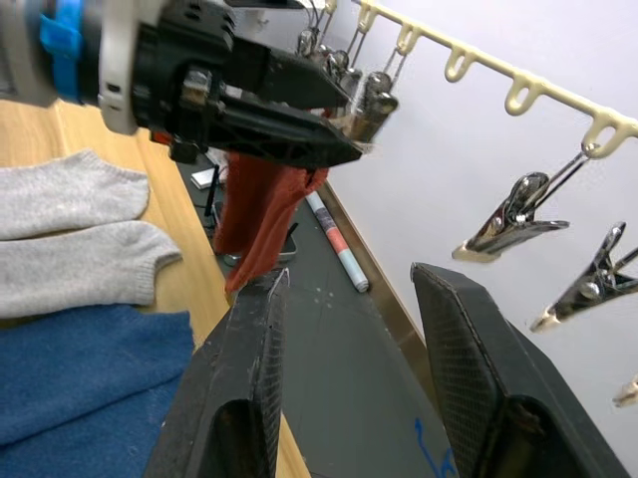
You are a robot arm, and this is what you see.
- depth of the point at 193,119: 0.16 m
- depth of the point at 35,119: 0.38 m
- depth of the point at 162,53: 0.15 m
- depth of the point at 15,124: 0.37 m
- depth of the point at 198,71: 0.15 m
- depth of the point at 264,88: 0.21 m
